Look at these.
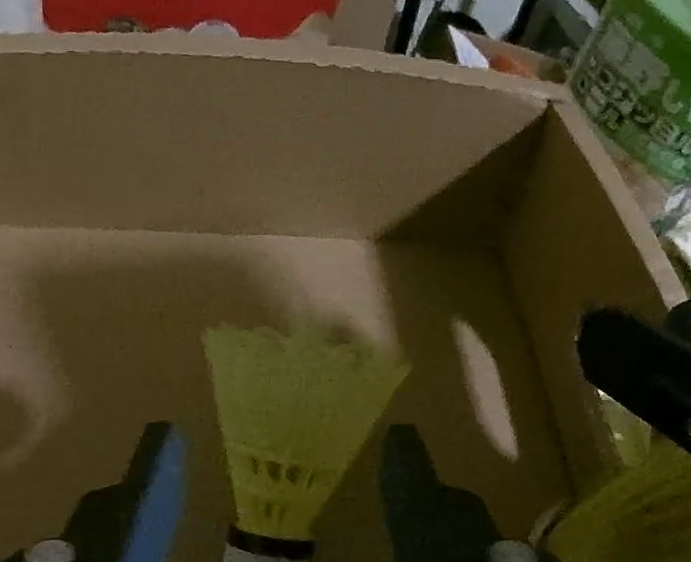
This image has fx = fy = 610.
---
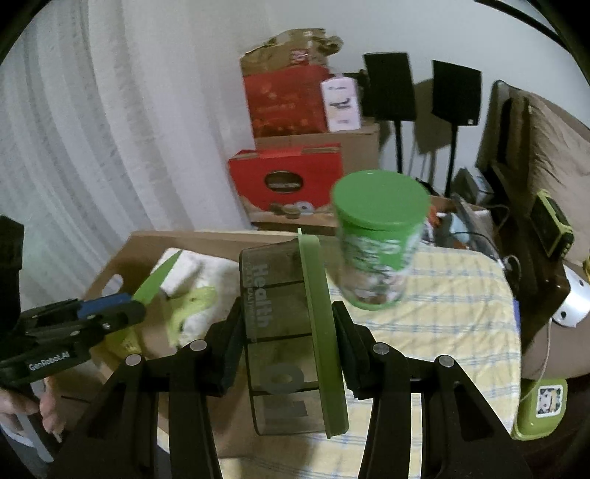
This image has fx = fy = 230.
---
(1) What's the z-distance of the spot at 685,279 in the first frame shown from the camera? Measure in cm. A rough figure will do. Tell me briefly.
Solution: 29 centimeters.
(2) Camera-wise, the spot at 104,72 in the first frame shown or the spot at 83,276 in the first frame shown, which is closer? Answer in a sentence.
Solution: Pretty sure it's the spot at 104,72 in the first frame shown.
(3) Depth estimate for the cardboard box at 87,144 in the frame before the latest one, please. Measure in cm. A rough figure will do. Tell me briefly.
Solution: 21 centimeters, roughly.
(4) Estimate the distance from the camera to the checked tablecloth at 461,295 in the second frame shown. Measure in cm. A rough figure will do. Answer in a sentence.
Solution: It's about 25 centimeters away.
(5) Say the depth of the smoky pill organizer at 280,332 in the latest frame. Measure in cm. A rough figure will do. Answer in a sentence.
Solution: It's about 9 centimeters away.
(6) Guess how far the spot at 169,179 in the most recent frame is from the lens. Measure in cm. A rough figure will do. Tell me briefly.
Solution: Maybe 43 centimeters.
